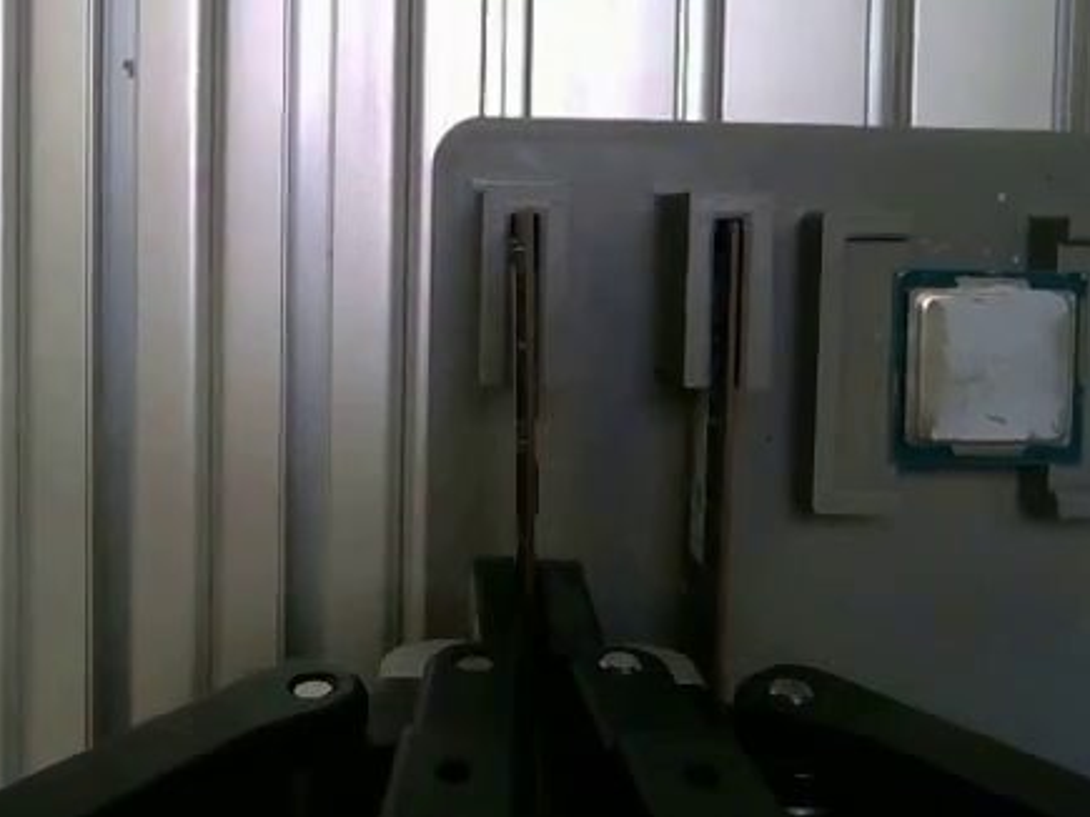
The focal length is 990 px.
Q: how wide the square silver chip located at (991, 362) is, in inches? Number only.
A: 1.3
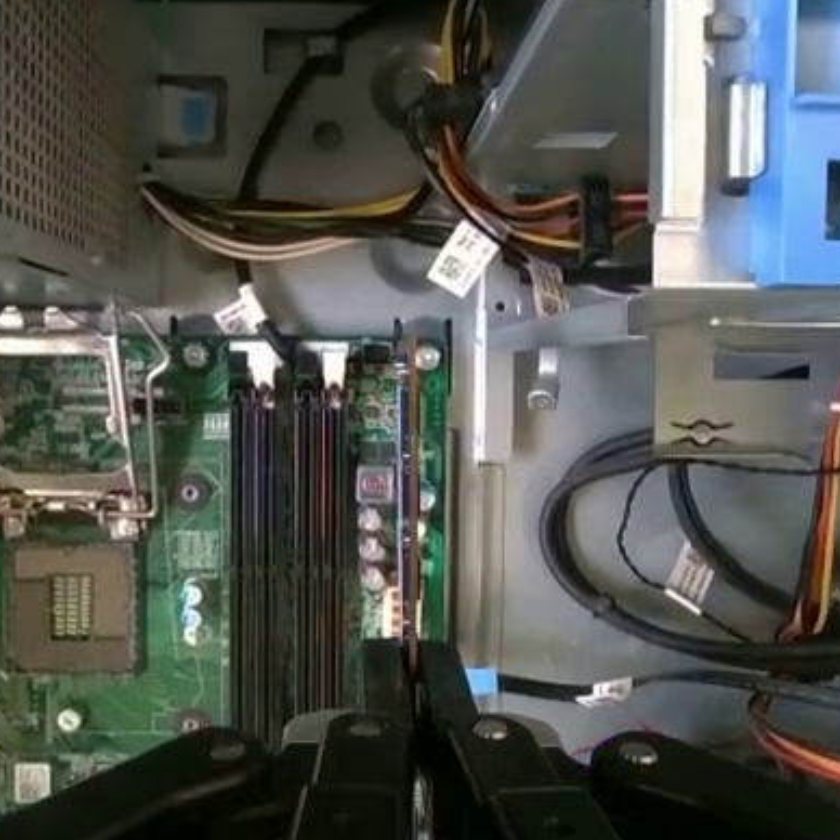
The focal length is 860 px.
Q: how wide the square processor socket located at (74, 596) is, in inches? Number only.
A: 1.6
